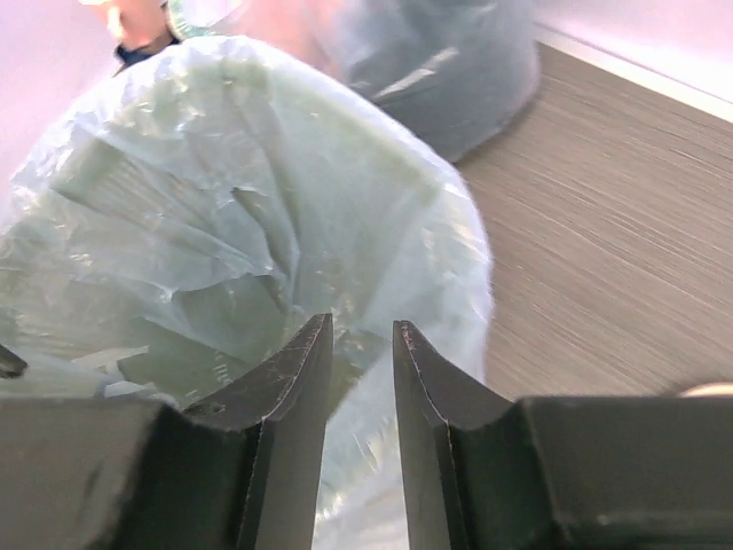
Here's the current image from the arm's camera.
At which pixel can you see any bag, and how far away, in cm?
Answer:
x=230, y=195, 35.0 cm
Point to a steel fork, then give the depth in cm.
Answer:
not found
